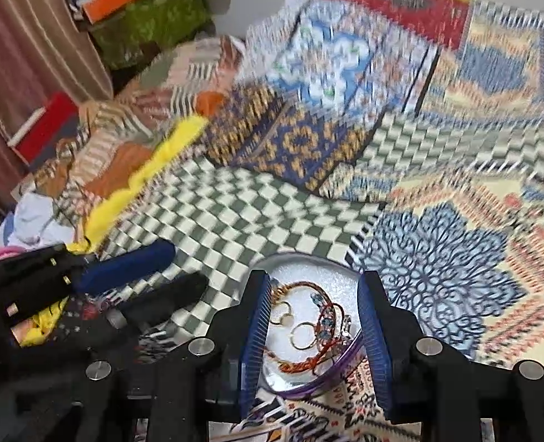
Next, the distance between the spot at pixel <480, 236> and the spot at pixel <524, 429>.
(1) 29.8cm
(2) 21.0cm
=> 2
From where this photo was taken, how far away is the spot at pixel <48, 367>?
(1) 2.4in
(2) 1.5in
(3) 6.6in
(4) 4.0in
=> 4
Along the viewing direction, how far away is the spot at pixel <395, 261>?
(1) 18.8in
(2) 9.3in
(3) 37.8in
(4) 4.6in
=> 2
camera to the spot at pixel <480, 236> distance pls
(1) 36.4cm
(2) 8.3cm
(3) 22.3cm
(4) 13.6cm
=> 3
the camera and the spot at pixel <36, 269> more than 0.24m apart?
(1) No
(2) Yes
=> 1
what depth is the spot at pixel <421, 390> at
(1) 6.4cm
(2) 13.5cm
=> 1
